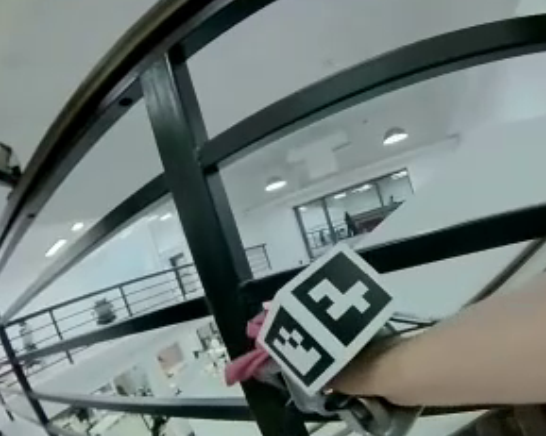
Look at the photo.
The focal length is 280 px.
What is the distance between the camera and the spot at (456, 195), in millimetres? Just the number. 1580
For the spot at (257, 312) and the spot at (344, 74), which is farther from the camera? spot at (257, 312)
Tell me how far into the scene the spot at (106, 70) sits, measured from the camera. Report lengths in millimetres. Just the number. 390
